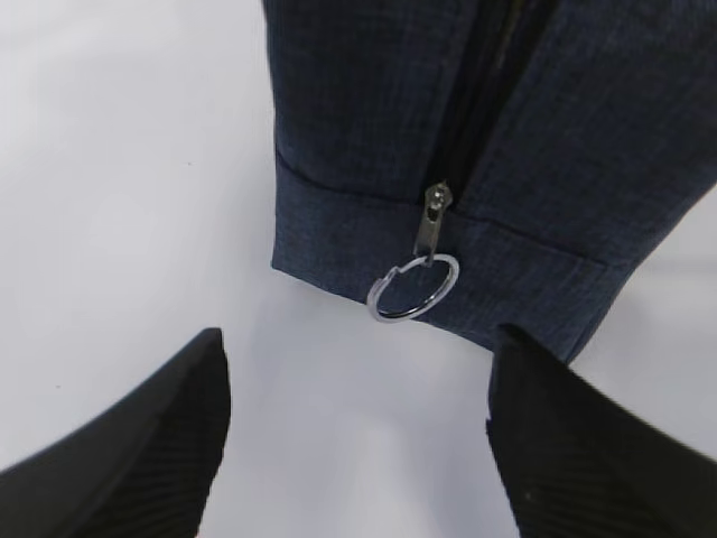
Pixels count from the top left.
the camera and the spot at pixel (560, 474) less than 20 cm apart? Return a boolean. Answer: true
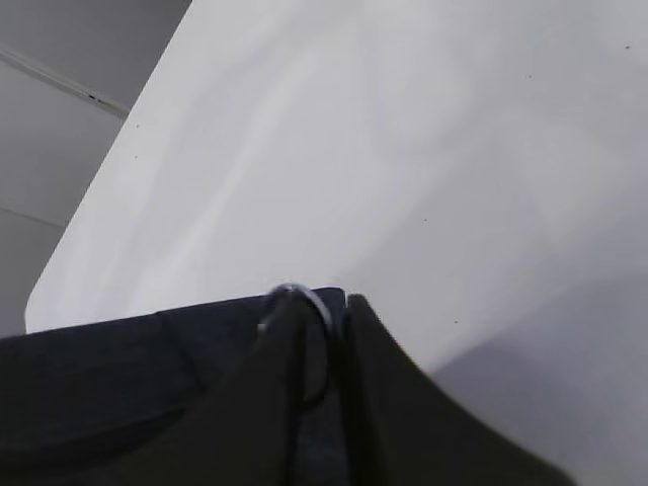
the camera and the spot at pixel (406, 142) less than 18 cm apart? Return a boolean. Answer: false
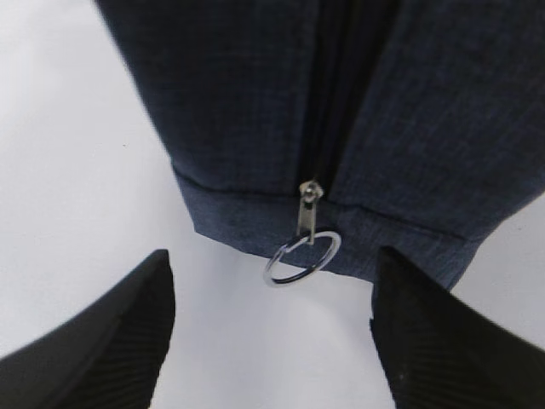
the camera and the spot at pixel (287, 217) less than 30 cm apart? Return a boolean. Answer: true
